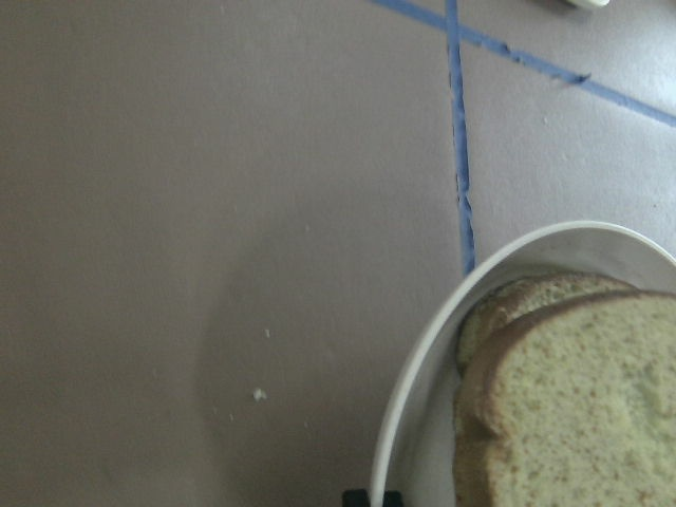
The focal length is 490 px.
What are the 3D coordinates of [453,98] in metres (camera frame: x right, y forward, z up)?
(0.069, 0.294, 0.094)

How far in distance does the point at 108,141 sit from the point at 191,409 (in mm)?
110

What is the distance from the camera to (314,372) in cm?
21.9

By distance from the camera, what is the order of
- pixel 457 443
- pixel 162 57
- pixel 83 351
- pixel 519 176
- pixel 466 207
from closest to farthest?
pixel 457 443
pixel 83 351
pixel 162 57
pixel 466 207
pixel 519 176

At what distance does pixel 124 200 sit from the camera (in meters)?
0.19

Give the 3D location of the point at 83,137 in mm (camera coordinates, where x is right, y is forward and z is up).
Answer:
(-97, 188, 45)

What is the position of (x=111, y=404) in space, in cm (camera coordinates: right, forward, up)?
(-8.2, 17.8, -5.3)

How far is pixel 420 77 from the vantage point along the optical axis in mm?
283

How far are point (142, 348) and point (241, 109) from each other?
112mm

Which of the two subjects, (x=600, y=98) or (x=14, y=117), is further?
(x=600, y=98)

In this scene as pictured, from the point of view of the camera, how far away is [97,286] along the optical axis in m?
0.18

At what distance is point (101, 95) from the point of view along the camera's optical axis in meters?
0.19

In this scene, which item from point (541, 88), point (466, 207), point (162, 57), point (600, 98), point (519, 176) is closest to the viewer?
point (162, 57)

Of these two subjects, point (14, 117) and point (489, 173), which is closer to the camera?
point (14, 117)

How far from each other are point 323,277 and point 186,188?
0.07 meters

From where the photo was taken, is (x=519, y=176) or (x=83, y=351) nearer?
(x=83, y=351)

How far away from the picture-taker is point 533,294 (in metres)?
0.18

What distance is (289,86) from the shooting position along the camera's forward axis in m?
0.24

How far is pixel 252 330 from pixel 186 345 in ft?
0.09

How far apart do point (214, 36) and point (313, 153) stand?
6.8 centimetres

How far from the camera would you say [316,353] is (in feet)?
0.73

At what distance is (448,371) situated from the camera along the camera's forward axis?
7.59 inches
